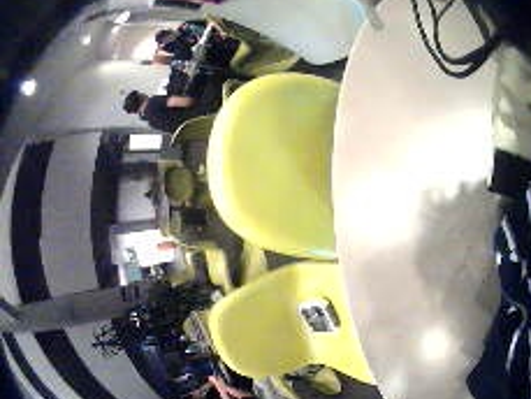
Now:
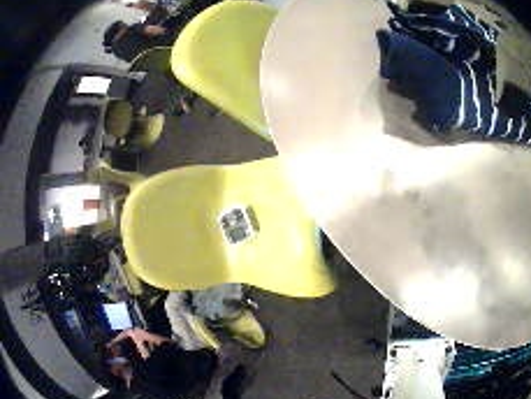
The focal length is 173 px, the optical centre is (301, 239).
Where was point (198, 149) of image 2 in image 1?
hidden
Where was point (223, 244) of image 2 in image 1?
[306, 334]
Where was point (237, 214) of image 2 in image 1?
[318, 312]
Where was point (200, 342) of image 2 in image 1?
[280, 395]
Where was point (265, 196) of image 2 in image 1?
[343, 295]
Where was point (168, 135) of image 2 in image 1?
hidden
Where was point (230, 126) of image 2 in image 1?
hidden
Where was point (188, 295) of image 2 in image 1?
hidden
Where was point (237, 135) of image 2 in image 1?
hidden
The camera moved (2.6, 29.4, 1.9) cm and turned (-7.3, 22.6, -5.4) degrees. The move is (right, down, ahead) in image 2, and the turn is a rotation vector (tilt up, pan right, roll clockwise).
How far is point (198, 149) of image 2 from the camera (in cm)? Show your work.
Match in image 1: hidden, so can't triangulate
Depth ≈ 136.4 cm
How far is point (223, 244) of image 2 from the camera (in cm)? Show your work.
Match in image 1: (306, 334)
Lens distortion: too large to triangulate
Depth ≈ 71.9 cm
